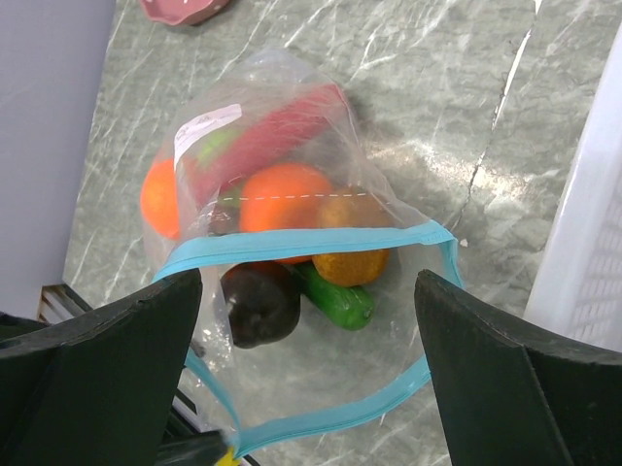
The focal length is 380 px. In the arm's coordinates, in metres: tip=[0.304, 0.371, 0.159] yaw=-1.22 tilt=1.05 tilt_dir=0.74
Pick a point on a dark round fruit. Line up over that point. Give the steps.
Dark round fruit: pixel (262, 291)
Where the gripper would land: (428, 267)
Error right in the picture: about -0.088 m
Error up in the picture: about -0.016 m
Picture right, in the arm's axes = (cos(yaw), sin(yaw)) = (cos(-1.22), sin(-1.22)) = (0.344, -0.939)
Picture up, in the arm's axes = (-sin(yaw), cos(yaw)) = (0.939, 0.344)
Move = error right * picture right + error up * picture up = -0.088 * (0.344, -0.939) + (-0.016) * (0.939, 0.344) = (-0.045, 0.077) m
New position = tip + move = (0.304, 0.371) + (-0.045, 0.077) = (0.259, 0.448) m
Distance to move = sqrt((-0.045)^2 + 0.077^2) = 0.089 m
Already lined up (within 0.02 m)? 0.089 >= 0.02, so no
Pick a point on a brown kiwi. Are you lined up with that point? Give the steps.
Brown kiwi: pixel (355, 209)
Where the gripper would land: (428, 267)
Error right in the picture: about -0.029 m
Error up in the picture: about 0.038 m
Picture right, in the arm's axes = (cos(yaw), sin(yaw)) = (cos(-1.22), sin(-1.22)) = (0.344, -0.939)
Picture up, in the arm's axes = (-sin(yaw), cos(yaw)) = (0.939, 0.344)
Move = error right * picture right + error up * picture up = -0.029 * (0.344, -0.939) + 0.038 * (0.939, 0.344) = (0.026, 0.040) m
New position = tip + move = (0.304, 0.371) + (0.026, 0.040) = (0.330, 0.411) m
Distance to move = sqrt(0.026^2 + 0.040^2) = 0.048 m
Lined up (within 0.02 m)? 0.048 >= 0.02, so no
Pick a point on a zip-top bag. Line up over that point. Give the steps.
Zip-top bag: pixel (264, 196)
Where the gripper would land: (428, 267)
Error right in the picture: about -0.078 m
Error up in the picture: about 0.047 m
Picture right, in the arm's axes = (cos(yaw), sin(yaw)) = (cos(-1.22), sin(-1.22)) = (0.344, -0.939)
Picture up, in the arm's axes = (-sin(yaw), cos(yaw)) = (0.939, 0.344)
Move = error right * picture right + error up * picture up = -0.078 * (0.344, -0.939) + 0.047 * (0.939, 0.344) = (0.017, 0.089) m
New position = tip + move = (0.304, 0.371) + (0.017, 0.089) = (0.321, 0.460) m
Distance to move = sqrt(0.017^2 + 0.089^2) = 0.091 m
Already lined up (within 0.02 m)? 0.091 >= 0.02, so no
